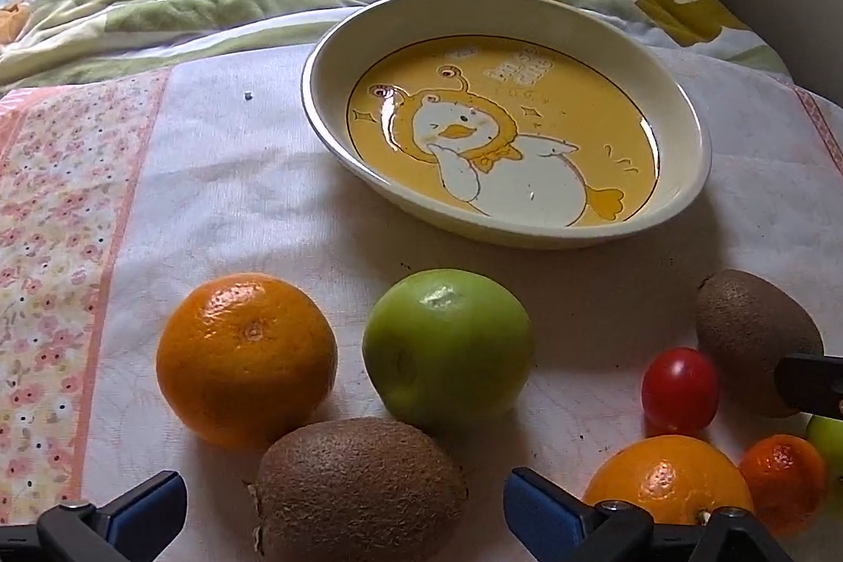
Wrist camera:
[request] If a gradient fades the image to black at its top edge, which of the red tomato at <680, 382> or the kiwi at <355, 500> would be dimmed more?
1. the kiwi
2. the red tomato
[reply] 2
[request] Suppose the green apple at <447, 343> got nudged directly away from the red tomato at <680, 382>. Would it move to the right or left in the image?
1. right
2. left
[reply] 2
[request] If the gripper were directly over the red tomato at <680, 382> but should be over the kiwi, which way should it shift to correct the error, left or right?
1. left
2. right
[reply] 1
